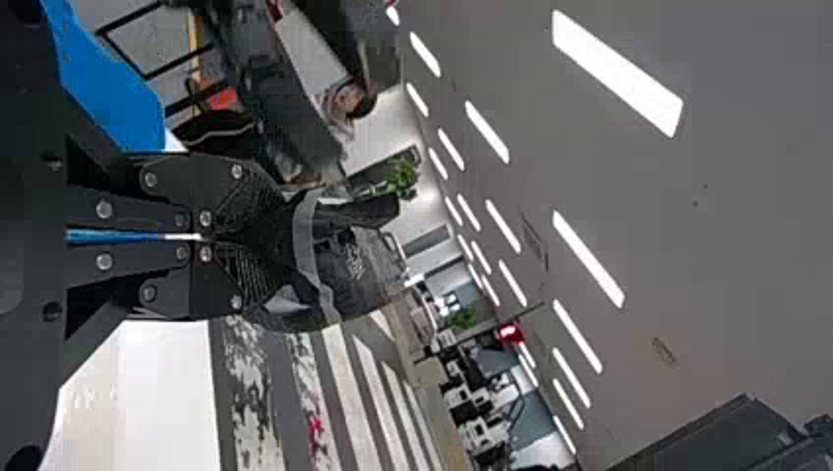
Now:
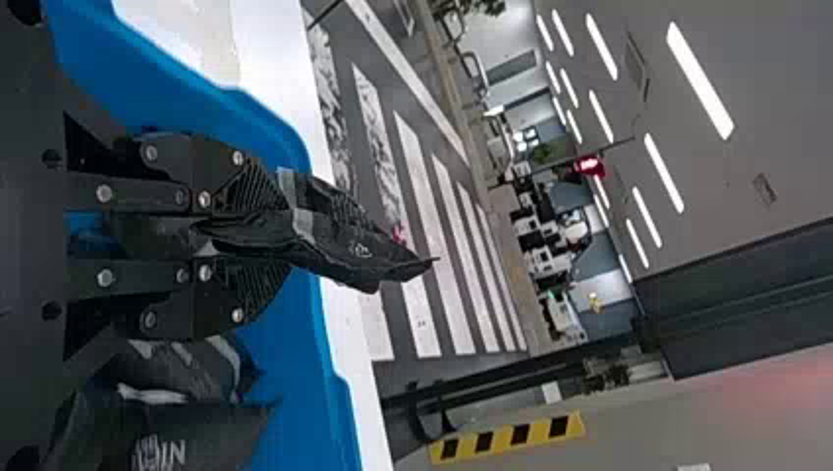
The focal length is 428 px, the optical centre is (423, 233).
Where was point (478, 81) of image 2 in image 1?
[397, 254]
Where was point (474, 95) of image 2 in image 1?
[394, 266]
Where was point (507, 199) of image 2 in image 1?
[435, 370]
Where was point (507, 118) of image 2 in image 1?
[428, 286]
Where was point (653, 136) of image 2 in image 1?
[560, 301]
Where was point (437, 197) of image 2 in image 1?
[360, 381]
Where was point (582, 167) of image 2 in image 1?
[502, 335]
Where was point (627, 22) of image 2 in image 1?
[520, 208]
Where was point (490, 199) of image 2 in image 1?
[417, 372]
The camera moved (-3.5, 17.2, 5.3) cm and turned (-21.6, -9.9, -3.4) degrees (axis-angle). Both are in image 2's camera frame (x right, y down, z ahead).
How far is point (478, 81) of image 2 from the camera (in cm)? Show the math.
Match in image 1: (397, 254)
Lens distortion: small
Corrected for the turn = (397, 254) rotated by (21.6, 9.9, 3.4) degrees = (476, 87)
Parallax in y = 87 − 81 = 6 px, too small to triangulate
Estimated depth ≈ 839.2 cm
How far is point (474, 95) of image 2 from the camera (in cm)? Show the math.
Match in image 1: (394, 266)
Lens distortion: small
Corrected for the turn = (394, 266) rotated by (21.6, 9.9, 3.4) degrees = (472, 100)
Parallax in y = 100 − 95 = 5 px, too small to triangulate
Estimated depth ≈ 829.8 cm
